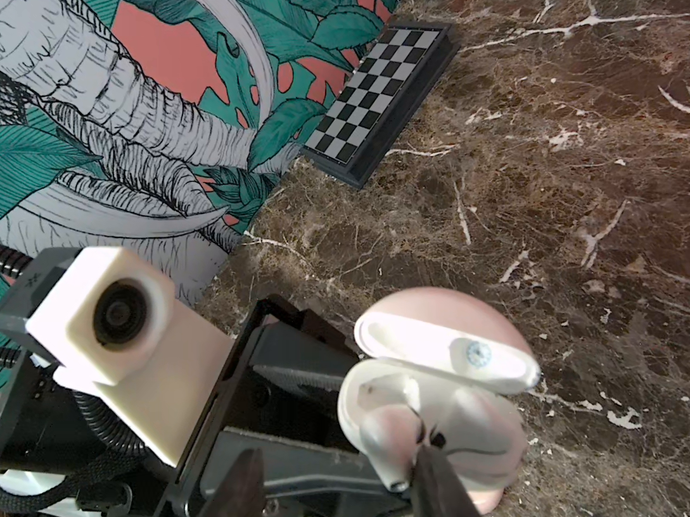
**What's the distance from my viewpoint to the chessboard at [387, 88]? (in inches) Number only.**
24.0

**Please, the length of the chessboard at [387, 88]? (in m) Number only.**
0.252

